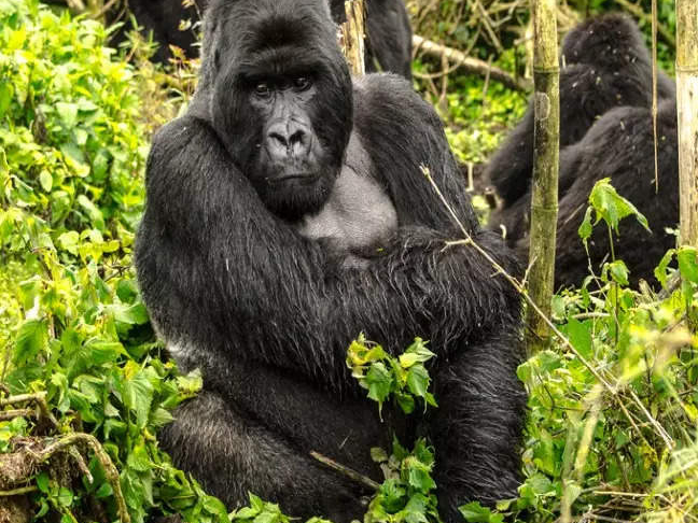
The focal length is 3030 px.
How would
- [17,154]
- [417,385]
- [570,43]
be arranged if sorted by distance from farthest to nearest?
[570,43], [17,154], [417,385]

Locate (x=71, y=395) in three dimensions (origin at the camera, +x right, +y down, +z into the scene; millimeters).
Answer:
(-686, 332, 7488)

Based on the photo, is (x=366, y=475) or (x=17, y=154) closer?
(x=366, y=475)

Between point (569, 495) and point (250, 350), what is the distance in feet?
8.68

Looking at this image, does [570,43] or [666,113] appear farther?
[570,43]

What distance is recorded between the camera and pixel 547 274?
753 cm

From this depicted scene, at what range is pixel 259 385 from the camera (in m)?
8.02

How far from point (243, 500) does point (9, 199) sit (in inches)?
83.1

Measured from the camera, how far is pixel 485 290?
781 centimetres

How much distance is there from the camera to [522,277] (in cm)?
794

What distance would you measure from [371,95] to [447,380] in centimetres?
114

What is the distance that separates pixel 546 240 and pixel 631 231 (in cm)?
367

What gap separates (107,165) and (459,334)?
4.47m

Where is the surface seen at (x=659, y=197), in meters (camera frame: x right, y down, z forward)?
(1.13, -0.23, 11.00)

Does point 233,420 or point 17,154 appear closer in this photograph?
point 233,420

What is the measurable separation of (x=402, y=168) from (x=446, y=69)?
10129 mm

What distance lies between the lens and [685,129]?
711cm

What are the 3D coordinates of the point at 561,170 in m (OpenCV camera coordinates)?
(0.85, -0.36, 12.05)

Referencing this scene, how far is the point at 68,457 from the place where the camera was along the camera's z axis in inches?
298

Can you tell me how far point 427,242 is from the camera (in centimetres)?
791

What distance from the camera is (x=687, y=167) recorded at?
7.19m

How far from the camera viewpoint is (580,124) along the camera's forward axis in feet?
43.0

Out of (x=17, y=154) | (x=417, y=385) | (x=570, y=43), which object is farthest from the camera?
(x=570, y=43)
